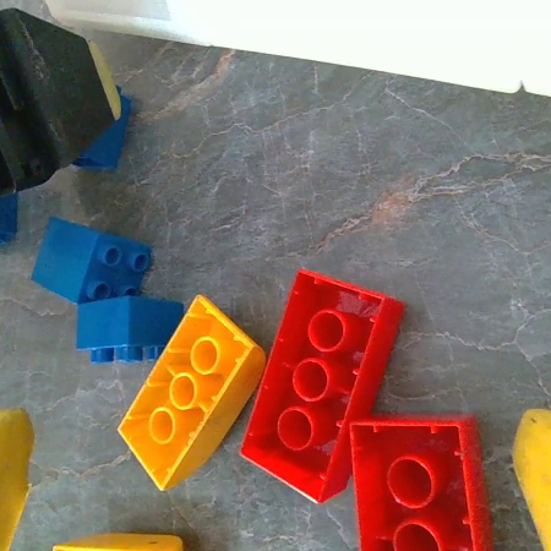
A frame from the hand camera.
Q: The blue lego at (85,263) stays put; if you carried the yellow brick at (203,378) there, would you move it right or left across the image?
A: left
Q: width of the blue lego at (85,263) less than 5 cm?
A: yes
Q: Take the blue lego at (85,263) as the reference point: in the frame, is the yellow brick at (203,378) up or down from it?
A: down
